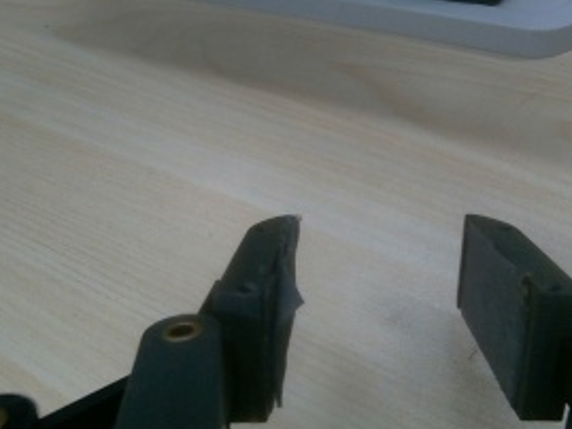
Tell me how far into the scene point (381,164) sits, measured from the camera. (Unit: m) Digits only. 0.156
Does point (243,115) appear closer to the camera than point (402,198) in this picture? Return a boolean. False
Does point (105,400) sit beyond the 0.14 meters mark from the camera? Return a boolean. False
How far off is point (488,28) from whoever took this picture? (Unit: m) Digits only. 0.159
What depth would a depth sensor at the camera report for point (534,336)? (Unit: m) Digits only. 0.067
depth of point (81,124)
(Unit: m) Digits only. 0.209
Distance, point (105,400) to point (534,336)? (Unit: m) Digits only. 0.064
